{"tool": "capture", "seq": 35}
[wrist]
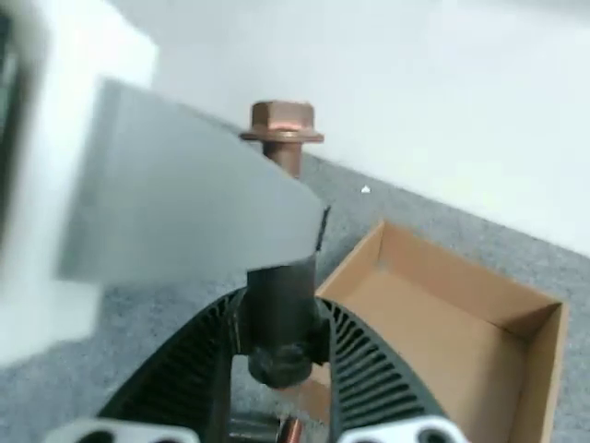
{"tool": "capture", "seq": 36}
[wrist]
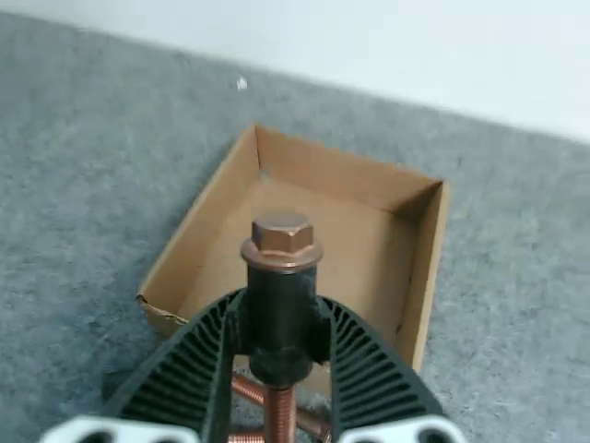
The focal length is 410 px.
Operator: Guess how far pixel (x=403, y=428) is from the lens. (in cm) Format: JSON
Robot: {"answer_cm": 7.4}
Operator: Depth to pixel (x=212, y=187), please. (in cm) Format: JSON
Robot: {"answer_cm": 27.5}
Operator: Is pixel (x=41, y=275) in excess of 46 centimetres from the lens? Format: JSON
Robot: {"answer": false}
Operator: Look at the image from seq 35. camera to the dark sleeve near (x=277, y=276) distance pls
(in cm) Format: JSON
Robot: {"answer_cm": 10.9}
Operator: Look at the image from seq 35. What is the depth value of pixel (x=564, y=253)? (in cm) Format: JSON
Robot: {"answer_cm": 43.6}
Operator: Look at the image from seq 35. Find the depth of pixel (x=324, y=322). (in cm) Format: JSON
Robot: {"answer_cm": 11.4}
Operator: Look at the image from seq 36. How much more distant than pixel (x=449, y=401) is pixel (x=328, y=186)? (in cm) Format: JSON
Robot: {"answer_cm": 8.2}
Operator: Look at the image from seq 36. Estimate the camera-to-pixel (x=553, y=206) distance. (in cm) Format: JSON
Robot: {"answer_cm": 36.0}
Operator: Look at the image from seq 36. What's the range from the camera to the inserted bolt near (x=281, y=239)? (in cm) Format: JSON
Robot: {"answer_cm": 10.5}
